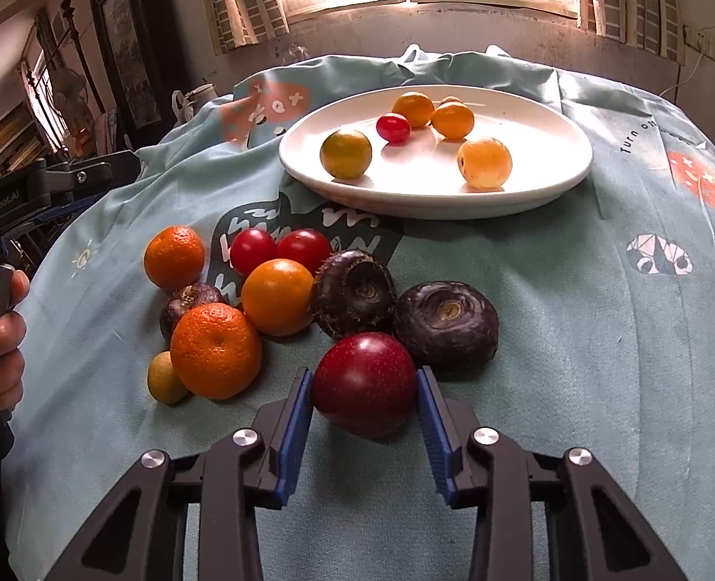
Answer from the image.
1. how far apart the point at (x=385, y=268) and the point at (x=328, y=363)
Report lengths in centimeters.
5.9
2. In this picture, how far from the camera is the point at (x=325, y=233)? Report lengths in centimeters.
19.5
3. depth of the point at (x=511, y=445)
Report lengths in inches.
2.7
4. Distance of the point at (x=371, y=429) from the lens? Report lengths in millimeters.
106
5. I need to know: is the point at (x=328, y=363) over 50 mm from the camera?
Yes
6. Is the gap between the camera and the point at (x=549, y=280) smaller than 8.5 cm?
No
